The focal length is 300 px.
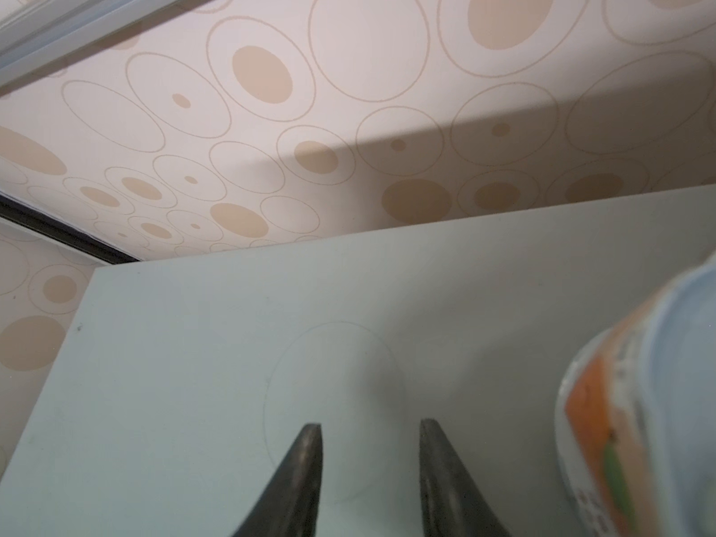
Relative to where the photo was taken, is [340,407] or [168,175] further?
[168,175]

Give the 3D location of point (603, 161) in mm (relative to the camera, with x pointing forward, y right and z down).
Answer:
(320, 272, -111)

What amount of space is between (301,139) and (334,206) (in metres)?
0.133

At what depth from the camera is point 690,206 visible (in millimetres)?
98

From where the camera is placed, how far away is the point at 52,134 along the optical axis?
1.404ft

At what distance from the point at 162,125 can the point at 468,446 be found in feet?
1.496

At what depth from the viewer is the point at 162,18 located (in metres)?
0.265

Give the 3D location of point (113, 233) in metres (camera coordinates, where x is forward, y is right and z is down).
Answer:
(0.705, -0.553, -0.074)

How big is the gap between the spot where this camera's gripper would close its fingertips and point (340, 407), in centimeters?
2.2

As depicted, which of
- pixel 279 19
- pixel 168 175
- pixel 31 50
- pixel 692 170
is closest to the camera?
pixel 279 19

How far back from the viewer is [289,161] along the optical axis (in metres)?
0.408

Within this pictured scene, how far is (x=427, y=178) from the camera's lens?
392 mm

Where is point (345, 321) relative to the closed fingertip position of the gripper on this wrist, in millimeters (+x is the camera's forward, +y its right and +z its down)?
(34, -8, -28)

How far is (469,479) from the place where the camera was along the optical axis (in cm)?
6.8

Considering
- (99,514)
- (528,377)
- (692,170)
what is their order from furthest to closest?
(692,170) → (99,514) → (528,377)

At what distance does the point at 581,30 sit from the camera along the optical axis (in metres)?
0.219

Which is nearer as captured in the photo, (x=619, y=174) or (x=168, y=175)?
(x=619, y=174)

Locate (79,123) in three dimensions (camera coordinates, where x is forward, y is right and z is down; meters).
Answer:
(0.401, -0.359, -0.176)

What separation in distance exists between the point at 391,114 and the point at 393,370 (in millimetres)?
278

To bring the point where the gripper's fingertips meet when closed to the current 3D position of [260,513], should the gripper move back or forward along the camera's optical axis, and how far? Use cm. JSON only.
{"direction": "back", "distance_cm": 3.3}

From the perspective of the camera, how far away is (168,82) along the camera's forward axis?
0.324 m

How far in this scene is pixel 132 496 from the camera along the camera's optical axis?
13.3 centimetres

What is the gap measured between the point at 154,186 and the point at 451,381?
57.2 centimetres

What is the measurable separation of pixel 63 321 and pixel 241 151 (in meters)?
0.644

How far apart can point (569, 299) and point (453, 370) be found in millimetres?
46

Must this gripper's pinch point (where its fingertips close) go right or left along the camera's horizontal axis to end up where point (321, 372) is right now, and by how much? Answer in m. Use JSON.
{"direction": "left", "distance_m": 0.018}

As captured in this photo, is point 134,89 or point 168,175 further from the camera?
point 168,175
